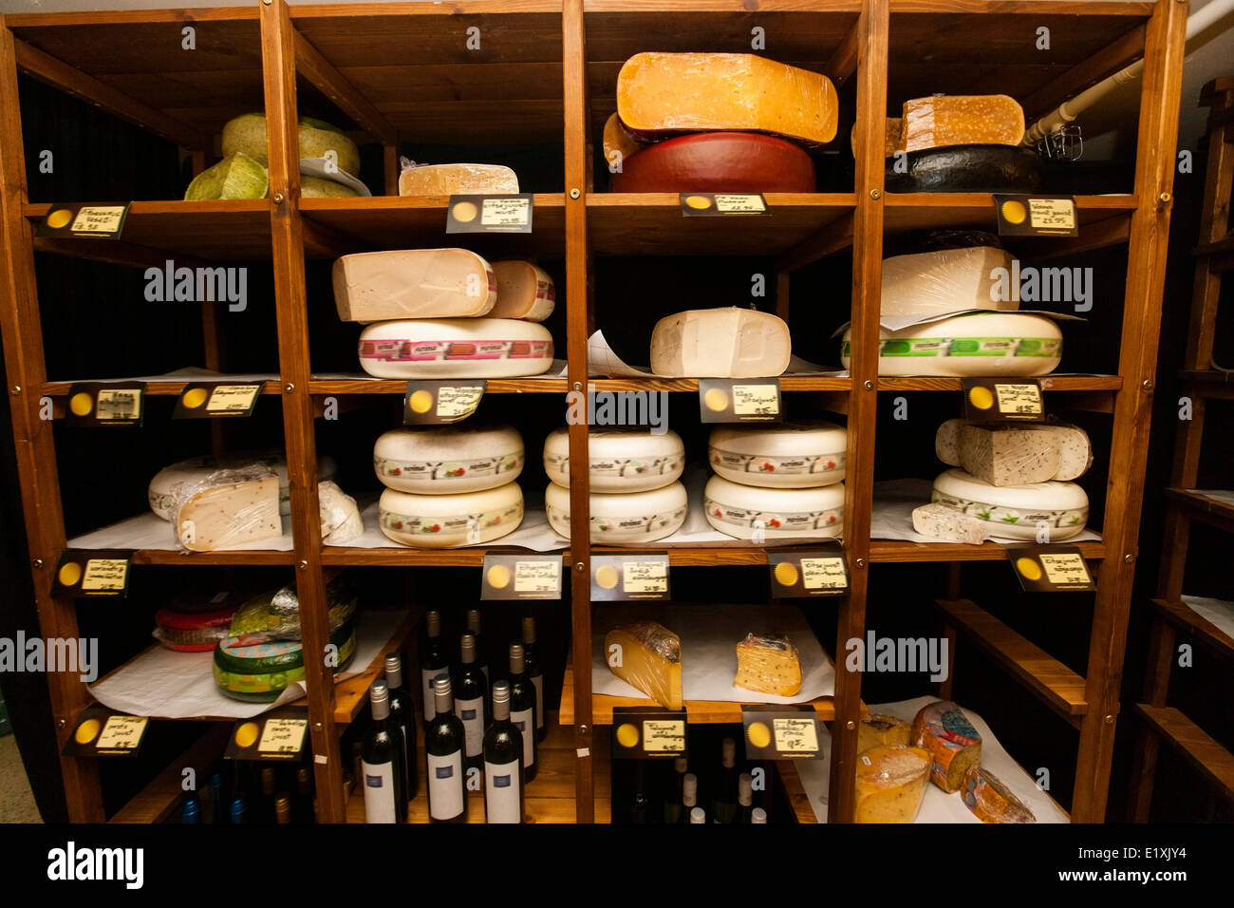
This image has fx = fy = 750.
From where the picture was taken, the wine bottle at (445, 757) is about 1.42 m away.
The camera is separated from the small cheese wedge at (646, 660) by 1.41 m.
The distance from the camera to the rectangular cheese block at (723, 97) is 1.27 m.
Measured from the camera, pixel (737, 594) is 1.83 m away.
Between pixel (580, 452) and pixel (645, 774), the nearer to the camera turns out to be pixel (580, 452).
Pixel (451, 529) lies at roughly 1.35 m from the camera.
